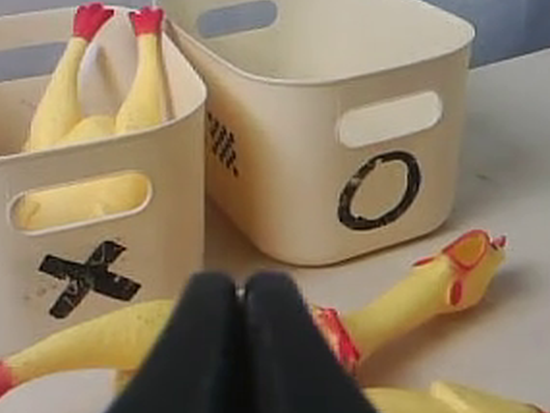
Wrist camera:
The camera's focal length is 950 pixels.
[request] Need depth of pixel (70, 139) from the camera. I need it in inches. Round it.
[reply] It's about 24 inches away.
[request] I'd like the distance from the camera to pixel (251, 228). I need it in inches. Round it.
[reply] 26 inches, roughly.
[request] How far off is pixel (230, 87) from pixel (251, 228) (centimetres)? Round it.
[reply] Close to 11 centimetres.
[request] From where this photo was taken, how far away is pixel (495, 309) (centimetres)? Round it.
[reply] Roughly 62 centimetres from the viewpoint.
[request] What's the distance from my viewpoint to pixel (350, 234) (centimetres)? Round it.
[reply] Somewhere near 65 centimetres.
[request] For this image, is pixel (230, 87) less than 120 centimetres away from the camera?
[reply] Yep
